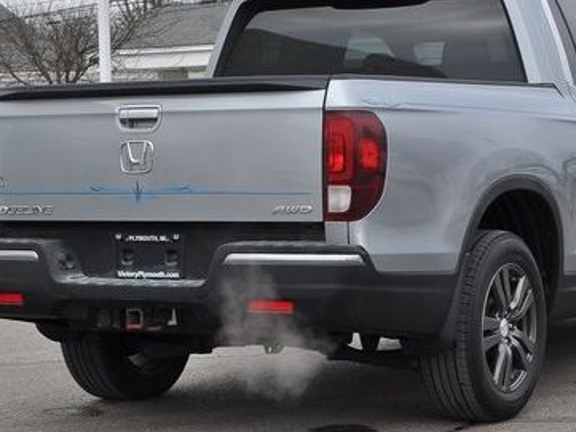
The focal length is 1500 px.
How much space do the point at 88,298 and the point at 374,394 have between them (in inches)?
68.7

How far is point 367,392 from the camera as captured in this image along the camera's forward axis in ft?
24.3

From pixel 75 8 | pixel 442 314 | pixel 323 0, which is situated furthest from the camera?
pixel 75 8

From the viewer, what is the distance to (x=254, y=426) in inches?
263

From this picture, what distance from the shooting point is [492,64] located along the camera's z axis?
7.14 meters

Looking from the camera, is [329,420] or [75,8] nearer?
[329,420]

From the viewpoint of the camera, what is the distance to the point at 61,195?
6.41m

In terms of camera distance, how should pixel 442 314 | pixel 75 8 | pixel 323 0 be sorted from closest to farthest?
pixel 442 314, pixel 323 0, pixel 75 8

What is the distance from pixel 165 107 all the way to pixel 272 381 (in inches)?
87.5

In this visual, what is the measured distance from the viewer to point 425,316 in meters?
5.96

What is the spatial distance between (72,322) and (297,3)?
2.24 m

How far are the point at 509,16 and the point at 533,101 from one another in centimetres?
55

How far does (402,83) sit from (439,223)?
1.91 feet

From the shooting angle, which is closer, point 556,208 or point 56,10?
point 556,208

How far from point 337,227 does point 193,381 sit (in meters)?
2.45

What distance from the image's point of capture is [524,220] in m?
6.90

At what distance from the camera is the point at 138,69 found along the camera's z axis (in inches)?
2045

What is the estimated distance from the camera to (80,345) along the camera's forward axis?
7208 millimetres

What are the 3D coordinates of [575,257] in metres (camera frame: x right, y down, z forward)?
(1.34, 0.19, 6.97)

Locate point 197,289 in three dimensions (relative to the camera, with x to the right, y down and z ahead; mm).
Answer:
(-361, 291, 5999)

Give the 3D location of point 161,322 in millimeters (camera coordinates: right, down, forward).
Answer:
(-519, 441, 6236)

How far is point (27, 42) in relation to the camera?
41.7m

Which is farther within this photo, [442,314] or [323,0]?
[323,0]
